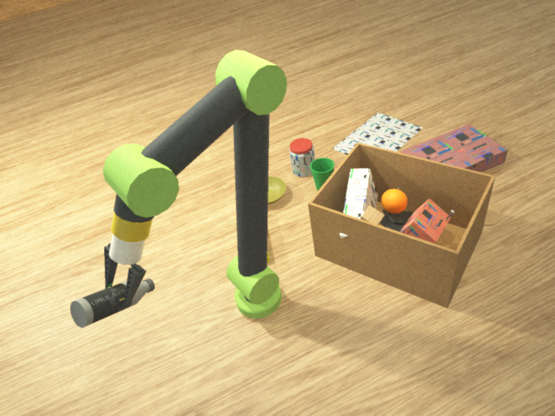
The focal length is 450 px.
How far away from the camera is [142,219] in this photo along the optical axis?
0.84 m

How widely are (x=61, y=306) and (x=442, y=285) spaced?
3.624 ft

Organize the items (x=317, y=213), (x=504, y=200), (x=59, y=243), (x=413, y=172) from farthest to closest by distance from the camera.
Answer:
(x=59, y=243)
(x=504, y=200)
(x=413, y=172)
(x=317, y=213)

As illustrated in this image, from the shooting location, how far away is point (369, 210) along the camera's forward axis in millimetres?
1201

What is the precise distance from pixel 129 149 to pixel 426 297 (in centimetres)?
84.0

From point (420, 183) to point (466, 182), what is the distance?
137 millimetres

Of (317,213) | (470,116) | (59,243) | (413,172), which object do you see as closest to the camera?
(317,213)

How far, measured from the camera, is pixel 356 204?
1.26 meters

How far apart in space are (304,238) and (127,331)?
588mm

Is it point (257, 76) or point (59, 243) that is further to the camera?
point (59, 243)

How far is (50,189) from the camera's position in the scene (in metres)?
1.83

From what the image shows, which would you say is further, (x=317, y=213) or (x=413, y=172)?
(x=413, y=172)

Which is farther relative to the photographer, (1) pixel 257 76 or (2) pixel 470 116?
(2) pixel 470 116

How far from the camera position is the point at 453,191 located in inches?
51.14

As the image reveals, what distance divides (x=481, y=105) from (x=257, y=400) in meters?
1.42

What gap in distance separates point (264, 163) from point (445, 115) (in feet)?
3.61

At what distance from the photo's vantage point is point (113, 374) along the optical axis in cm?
118.9

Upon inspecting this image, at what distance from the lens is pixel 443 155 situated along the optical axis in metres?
1.54

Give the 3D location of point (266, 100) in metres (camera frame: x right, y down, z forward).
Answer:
(-0.022, -0.210, 0.884)

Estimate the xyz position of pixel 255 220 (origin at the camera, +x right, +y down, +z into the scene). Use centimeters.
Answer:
(-5.1, 2.8, 106.4)

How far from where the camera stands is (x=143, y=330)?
1275 mm

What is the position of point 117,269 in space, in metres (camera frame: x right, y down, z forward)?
(-0.514, 0.197, 1.459)

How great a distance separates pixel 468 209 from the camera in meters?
1.31
